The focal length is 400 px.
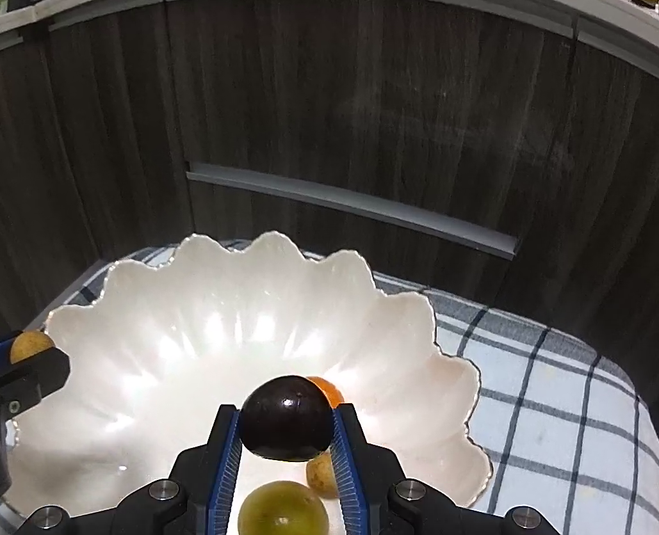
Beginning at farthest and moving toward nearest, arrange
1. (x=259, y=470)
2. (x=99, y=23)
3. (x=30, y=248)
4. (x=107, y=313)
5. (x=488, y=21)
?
(x=30, y=248)
(x=99, y=23)
(x=488, y=21)
(x=107, y=313)
(x=259, y=470)

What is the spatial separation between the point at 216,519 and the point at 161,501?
0.040ft

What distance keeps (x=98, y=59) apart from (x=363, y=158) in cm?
54.1

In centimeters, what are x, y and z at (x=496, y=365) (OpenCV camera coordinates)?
(13.9, 7.7, 30.0)

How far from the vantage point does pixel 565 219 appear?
0.493 meters

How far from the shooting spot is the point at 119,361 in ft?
0.821

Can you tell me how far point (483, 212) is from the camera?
0.543 metres

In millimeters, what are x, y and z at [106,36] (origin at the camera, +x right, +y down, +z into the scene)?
(-389, -444, 552)

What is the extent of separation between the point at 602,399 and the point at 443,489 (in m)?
0.201

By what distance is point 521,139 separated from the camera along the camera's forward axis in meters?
0.459

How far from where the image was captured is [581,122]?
0.408 meters

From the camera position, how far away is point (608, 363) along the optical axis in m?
0.297

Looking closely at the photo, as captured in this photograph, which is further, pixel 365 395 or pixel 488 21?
pixel 488 21

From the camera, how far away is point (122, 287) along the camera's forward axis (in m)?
0.262

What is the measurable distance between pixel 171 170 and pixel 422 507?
749 mm

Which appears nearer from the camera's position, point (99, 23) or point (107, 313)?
point (107, 313)

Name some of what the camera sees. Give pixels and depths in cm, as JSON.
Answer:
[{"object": "glossy dark plum", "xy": [287, 426], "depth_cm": 10.1}, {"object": "checked cloth", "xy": [569, 420], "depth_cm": 25.8}, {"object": "smooth green fruit", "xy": [284, 523], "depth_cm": 15.7}]

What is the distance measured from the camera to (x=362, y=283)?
28.3 cm
